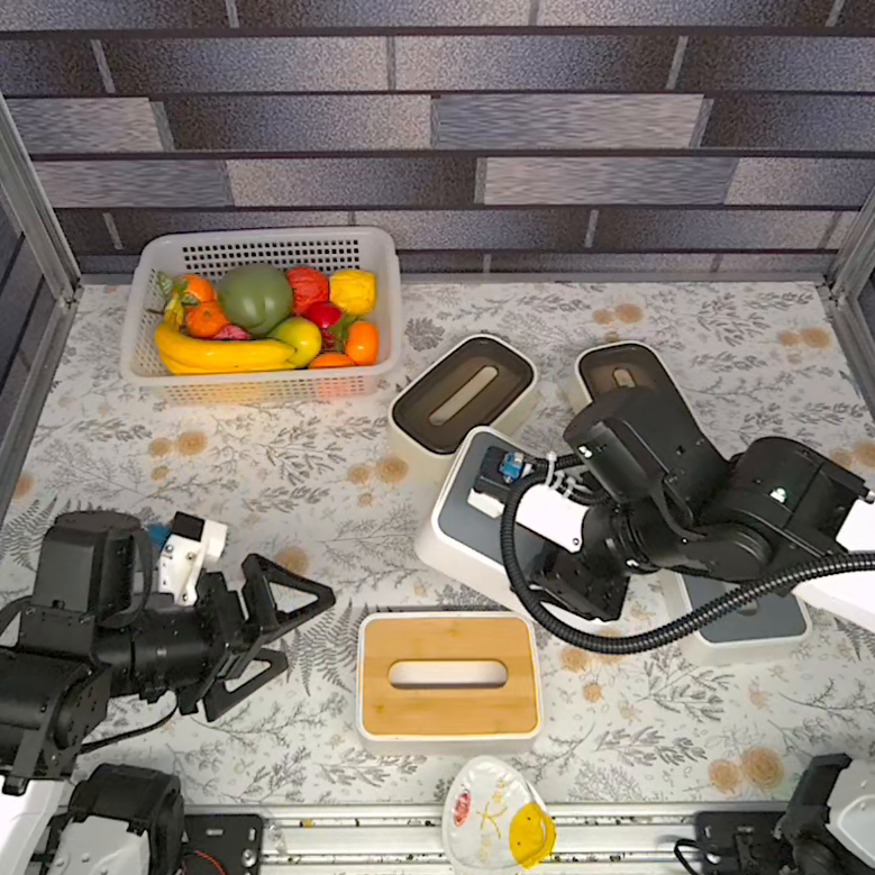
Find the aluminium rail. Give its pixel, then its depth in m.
(602, 841), 0.781 m
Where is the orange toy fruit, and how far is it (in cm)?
(362, 340), 108.5 cm
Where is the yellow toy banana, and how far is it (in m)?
(181, 355), 1.020 m
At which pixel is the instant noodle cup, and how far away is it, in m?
(498, 829), 0.691 m
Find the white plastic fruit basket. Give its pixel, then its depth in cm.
(217, 313), 110.0 cm
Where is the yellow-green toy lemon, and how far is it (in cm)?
(300, 331), 106.1 cm
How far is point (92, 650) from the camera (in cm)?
52.4
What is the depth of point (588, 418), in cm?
56.0
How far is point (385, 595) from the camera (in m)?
0.923
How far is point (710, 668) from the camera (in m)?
0.869
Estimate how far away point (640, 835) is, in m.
0.782
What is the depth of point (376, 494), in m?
1.005
